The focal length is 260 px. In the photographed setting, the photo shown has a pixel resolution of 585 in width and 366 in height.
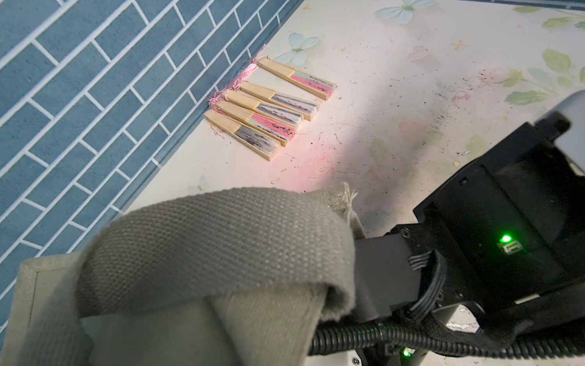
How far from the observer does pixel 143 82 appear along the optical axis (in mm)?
491

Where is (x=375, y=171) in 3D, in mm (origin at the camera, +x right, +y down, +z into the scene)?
(130, -14, 432)

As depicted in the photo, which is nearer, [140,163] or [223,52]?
[140,163]

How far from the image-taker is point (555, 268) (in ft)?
0.38

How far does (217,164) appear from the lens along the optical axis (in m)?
0.51

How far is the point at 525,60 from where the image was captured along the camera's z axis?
48.3 centimetres

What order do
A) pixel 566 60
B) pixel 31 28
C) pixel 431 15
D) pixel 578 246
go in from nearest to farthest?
1. pixel 578 246
2. pixel 31 28
3. pixel 566 60
4. pixel 431 15

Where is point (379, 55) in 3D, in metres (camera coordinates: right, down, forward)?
(0.169, -0.231, 0.563)

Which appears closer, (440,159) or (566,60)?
(440,159)

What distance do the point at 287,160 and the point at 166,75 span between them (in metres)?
0.28

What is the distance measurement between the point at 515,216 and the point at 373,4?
65.9 cm

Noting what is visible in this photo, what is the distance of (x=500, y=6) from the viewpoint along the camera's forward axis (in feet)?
1.84

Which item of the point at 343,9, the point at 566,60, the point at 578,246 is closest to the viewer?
the point at 578,246

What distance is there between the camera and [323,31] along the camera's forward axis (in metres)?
0.65

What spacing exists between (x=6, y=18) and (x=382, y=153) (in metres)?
0.54

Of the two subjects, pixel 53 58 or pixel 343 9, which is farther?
pixel 343 9

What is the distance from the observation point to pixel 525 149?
11.9cm

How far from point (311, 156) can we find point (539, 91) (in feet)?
1.18

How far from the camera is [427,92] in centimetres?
49.0

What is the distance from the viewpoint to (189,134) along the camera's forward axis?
56.6 cm

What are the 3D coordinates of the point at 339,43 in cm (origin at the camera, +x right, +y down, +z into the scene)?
(9.7, -27.4, 60.9)

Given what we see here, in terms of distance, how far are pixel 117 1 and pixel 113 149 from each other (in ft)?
0.72

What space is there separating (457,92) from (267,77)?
0.36 m
